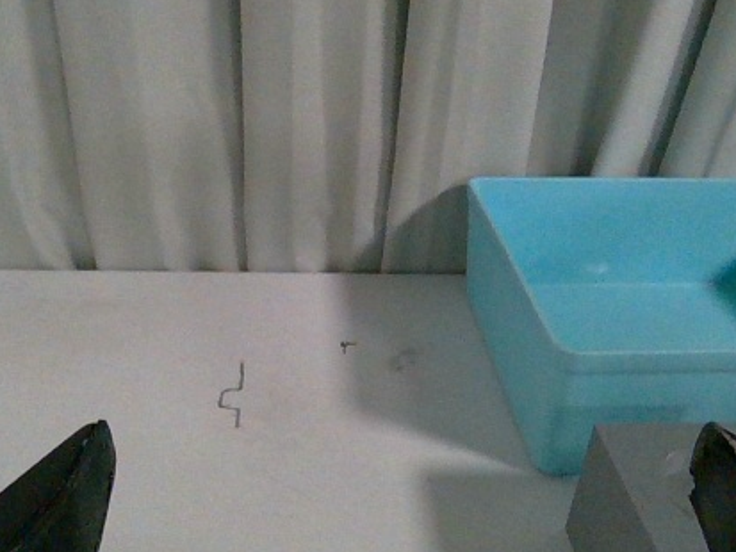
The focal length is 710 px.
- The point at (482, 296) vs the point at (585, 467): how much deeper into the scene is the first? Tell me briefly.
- by 17.6 cm
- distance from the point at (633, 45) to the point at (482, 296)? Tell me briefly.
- Somewhere around 22.1 cm.
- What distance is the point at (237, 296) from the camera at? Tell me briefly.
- Approximately 60.2 cm.
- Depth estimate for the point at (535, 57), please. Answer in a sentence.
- It's about 53.7 cm away.
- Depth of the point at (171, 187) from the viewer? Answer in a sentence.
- It's roughly 57.5 cm from the lens.
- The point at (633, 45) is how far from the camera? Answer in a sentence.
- It's 54.9 cm away.
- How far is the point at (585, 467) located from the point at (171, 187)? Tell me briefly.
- About 37.9 cm apart.
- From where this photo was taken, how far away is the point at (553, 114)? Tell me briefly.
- Around 58.2 cm.
